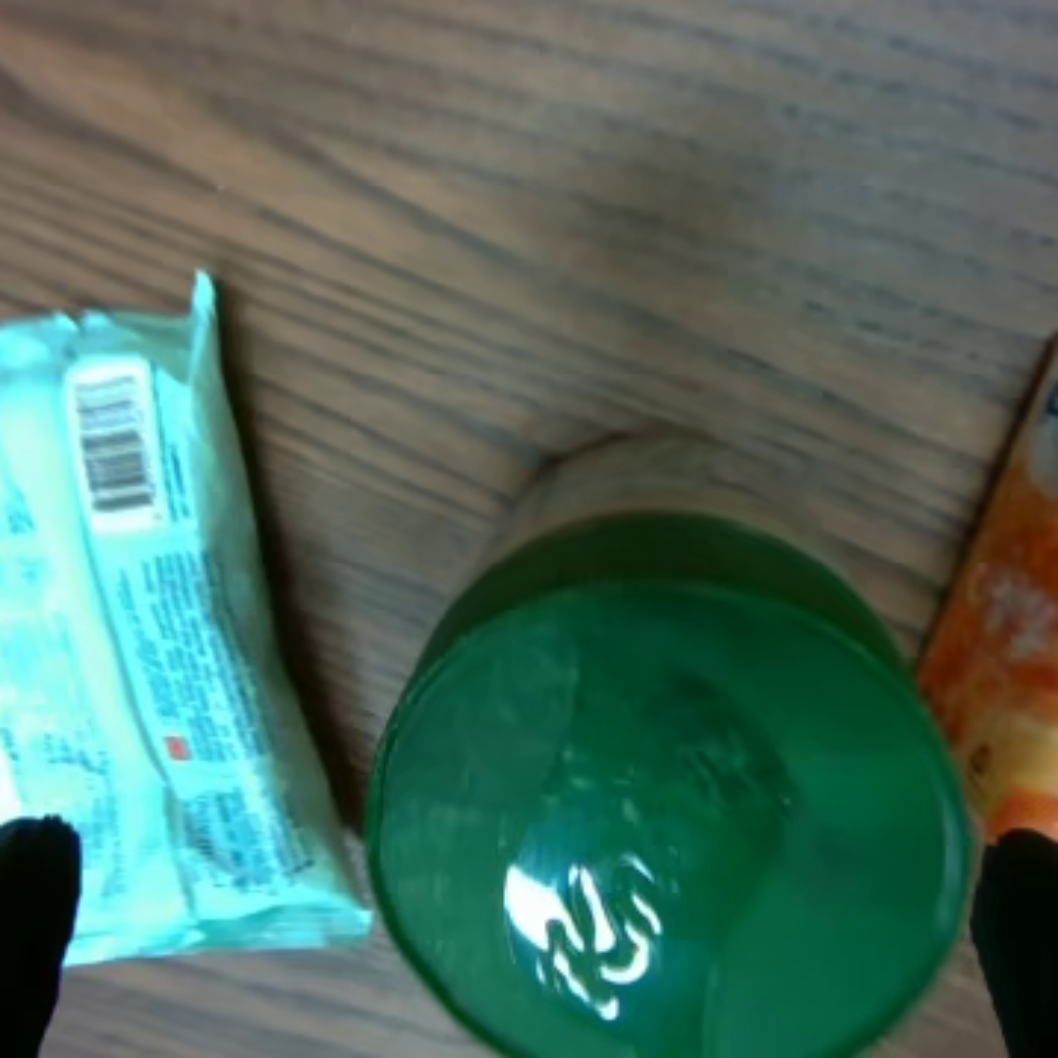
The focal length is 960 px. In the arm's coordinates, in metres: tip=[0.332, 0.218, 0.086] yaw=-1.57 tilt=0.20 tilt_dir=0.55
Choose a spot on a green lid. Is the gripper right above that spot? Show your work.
Green lid: at (673, 832)
Spot straight below the gripper: (537, 835)
Gap right in the picture: about 0.014 m
Gap up in the picture: about 0.002 m
Picture right, in the arm's axes = (cos(yaw), sin(yaw)) = (cos(-1.57), sin(-1.57)) = (0.001, -1.000)
Picture up, in the arm's axes = (-sin(yaw), cos(yaw)) = (1.000, 0.001)
Move = gap right * picture right + gap up * picture up = 0.014 * (0.001, -1.000) + 0.002 * (1.000, 0.001) = (0.002, -0.014) m
Goal = tip + move = (0.332, 0.218) + (0.002, -0.014) = (0.334, 0.204) m
Distance to move = sqrt(0.002^2 + (-0.014)^2) = 0.014 m
Lined up (within 0.02 m)? 0.014 < 0.02, so yes
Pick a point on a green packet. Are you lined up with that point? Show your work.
Green packet: at (39, 464)
Spot straight below the gripper: (537, 835)
Gap right in the picture: about -0.099 m
Gap up in the picture: about 0.024 m
Picture right, in the arm's axes = (cos(yaw), sin(yaw)) = (cos(-1.57), sin(-1.57)) = (0.001, -1.000)
Picture up, in the arm's axes = (-sin(yaw), cos(yaw)) = (1.000, 0.001)
Move = gap right * picture right + gap up * picture up = -0.099 * (0.001, -1.000) + 0.024 * (1.000, 0.001) = (0.024, 0.099) m
Goal = tip + move = (0.332, 0.218) + (0.024, 0.099) = (0.356, 0.317) m
Distance to move = sqrt(0.024^2 + 0.099^2) = 0.102 m
Lined up (within 0.02 m)? 0.102 >= 0.02, so no
